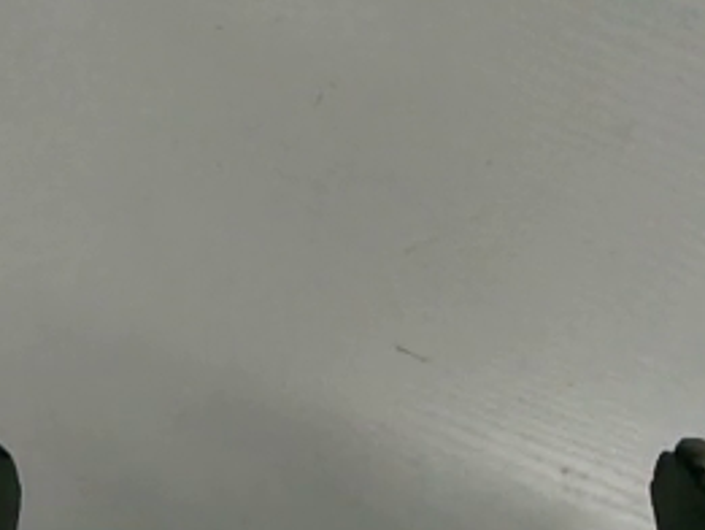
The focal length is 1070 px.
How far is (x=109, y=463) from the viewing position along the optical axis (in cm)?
29.8

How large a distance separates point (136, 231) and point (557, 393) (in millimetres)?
130

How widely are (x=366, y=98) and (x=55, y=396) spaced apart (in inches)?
4.92

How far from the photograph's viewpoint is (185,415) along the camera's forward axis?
299 millimetres

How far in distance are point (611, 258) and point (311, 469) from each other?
0.332ft

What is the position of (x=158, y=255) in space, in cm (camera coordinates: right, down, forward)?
(-5.7, -0.3, 31.1)

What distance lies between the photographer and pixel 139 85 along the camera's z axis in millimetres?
324

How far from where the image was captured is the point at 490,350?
11.54 inches

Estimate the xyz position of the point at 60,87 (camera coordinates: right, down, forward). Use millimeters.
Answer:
(-89, -54, 327)

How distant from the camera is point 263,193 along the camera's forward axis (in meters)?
0.31

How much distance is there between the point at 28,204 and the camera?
319 millimetres

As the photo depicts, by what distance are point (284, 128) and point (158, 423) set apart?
0.09 metres

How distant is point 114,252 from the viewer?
31.2 cm

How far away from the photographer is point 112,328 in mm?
307

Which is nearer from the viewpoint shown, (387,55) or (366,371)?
(366,371)

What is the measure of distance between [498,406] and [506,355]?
14mm

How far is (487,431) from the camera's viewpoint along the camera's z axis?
288 mm

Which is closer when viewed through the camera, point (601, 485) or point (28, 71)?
point (601, 485)

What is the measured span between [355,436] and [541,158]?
0.10 meters

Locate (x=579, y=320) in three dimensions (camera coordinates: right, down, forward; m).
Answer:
(0.062, 0.015, 0.292)
